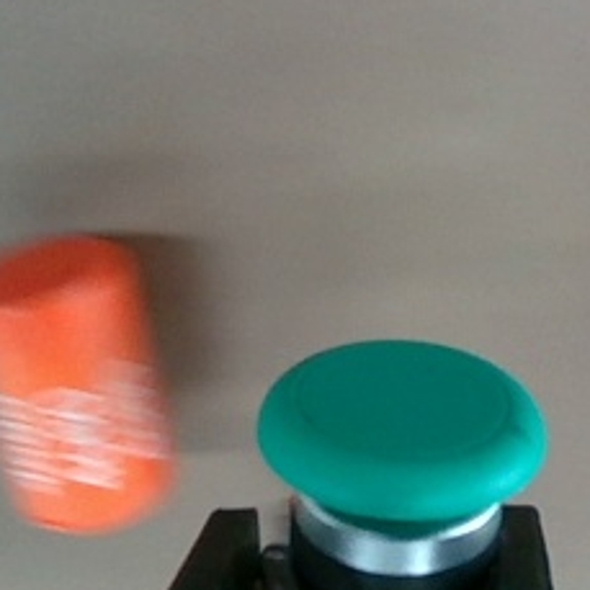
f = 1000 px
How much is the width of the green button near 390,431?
38 millimeters.
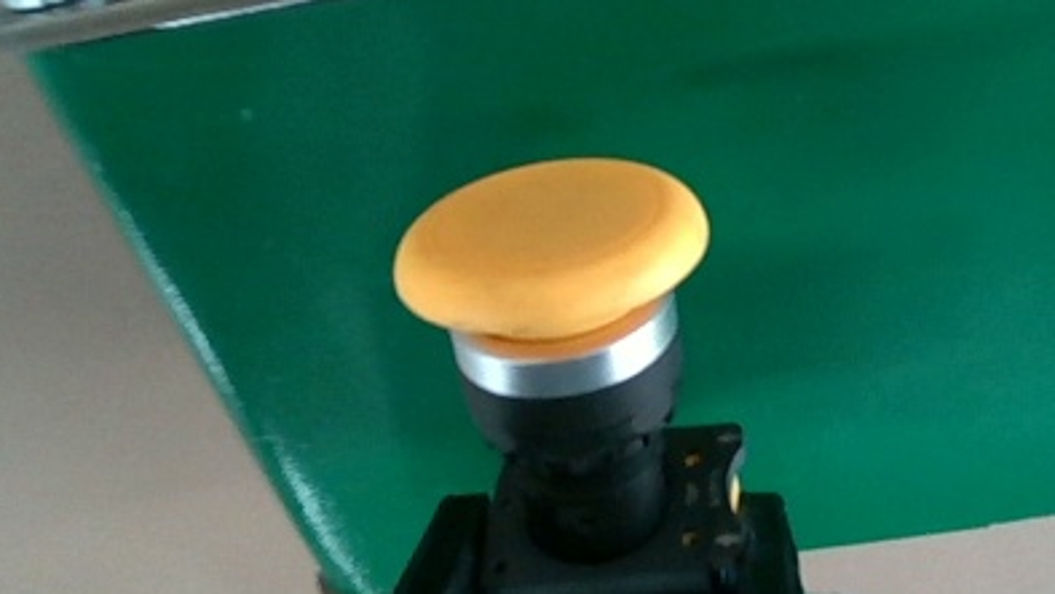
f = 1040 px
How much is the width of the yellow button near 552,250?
39 millimeters.
